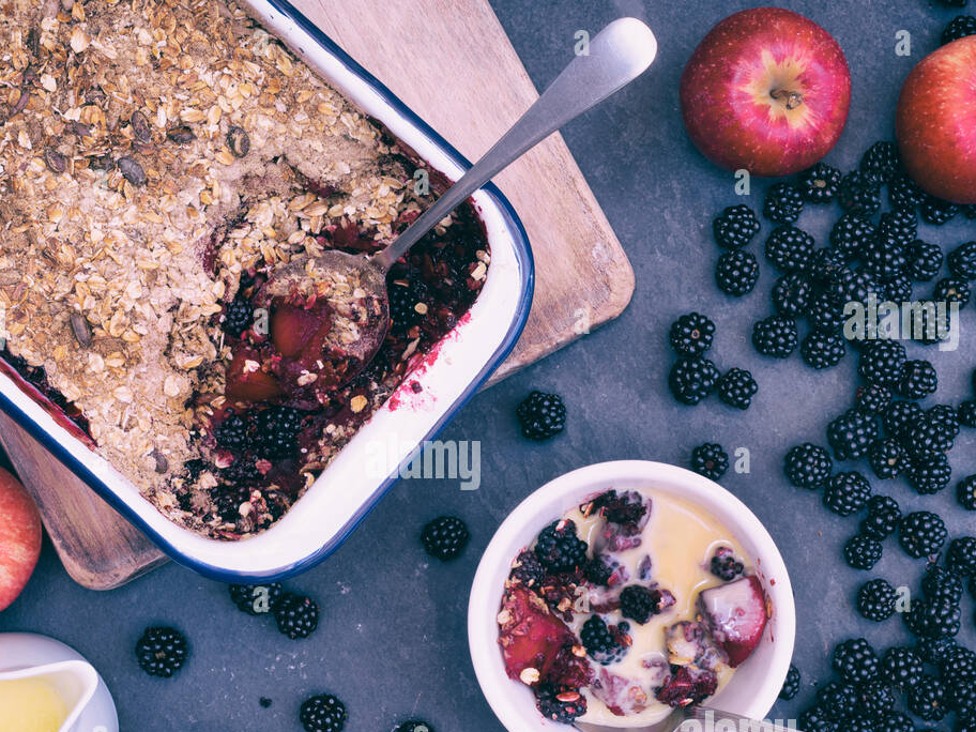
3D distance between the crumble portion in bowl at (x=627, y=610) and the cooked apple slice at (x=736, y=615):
44 millimeters
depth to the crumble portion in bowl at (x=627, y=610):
527 millimeters
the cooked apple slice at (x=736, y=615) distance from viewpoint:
519 millimeters
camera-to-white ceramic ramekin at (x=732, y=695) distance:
529 millimeters
